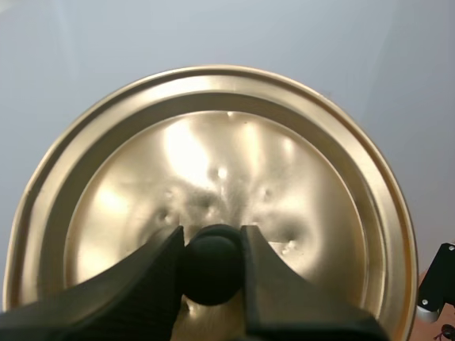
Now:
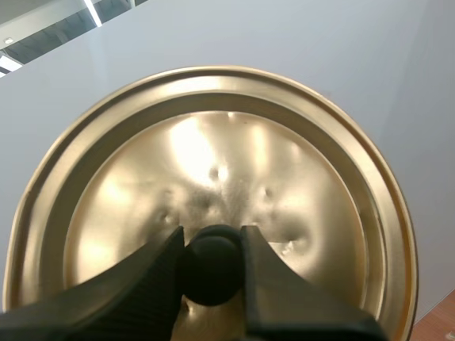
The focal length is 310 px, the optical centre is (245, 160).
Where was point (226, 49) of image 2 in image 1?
[197, 6]
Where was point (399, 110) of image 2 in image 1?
[387, 67]
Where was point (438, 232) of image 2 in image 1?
[431, 192]
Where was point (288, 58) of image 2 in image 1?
[266, 14]
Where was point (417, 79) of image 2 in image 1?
[405, 32]
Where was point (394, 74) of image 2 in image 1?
[381, 28]
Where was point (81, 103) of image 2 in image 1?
[39, 74]
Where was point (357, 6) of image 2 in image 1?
out of view
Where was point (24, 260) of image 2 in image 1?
moved
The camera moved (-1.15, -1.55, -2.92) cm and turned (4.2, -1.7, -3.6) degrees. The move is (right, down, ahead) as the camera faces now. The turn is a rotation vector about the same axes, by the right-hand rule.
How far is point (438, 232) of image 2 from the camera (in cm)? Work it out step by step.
In image 1: (431, 192)
Lens distortion: small
Without the rotation = (431, 192) rotated by (-4.2, 1.7, 3.6) degrees = (443, 228)
Disparity in x = 443 − 438 = 5 px, too small to triangulate
Estimated depth ≈ 63.6 cm
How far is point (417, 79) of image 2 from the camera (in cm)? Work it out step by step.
In image 1: (405, 32)
Lens distortion: small
Without the rotation = (405, 32) rotated by (-4.2, 1.7, 3.6) degrees = (419, 66)
Disparity in y = 66 − 79 = -13 px
Pixels from centre = 66 − 160 = -94 px
Depth = (focal length × move down − pixels from centre × move ahead) ÷ disparity = (310 × (-1.55) − (-94) × (-2.92)) ÷ (-13) = (-480.5 − 274.48) ÷ (-13) = -754.98 ÷ (-13) = 58.1 cm
